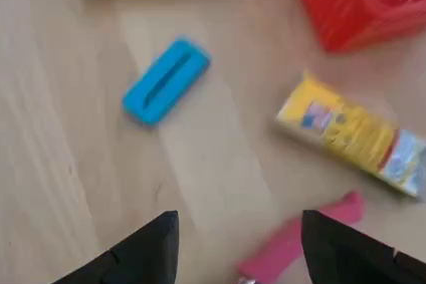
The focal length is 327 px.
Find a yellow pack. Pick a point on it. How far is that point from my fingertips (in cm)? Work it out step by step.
Where the fingertips would meet: pixel (240, 222), depth ≈ 10.9 cm
Yellow pack: pixel (357, 136), depth ≈ 17.4 cm
Ahead = object depth − fingertip depth = 17.4 − 10.9 = 6.5 cm
Right of the fingertips ≈ 6.9 cm
Down from the fingertips ≈ -3.5 cm
Distance = √(ahead² + right² + down²) = √(6.5² + 6.9² + (-3.5)²) = 10.1 cm
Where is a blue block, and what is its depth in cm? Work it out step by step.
Location: (168, 79)
Edge pixels: (149, 67), (182, 96)
Size in pixels = √((182 − 149)² + (96 − 67)²) = 44 px
Physical size ≈ 2.4 cm
Distance = focal length × physical size / size in pixels = 327 × 2.4 / 44 = 17.8 cm
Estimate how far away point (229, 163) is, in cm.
18.4
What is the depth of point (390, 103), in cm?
20.7
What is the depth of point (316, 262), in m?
0.09
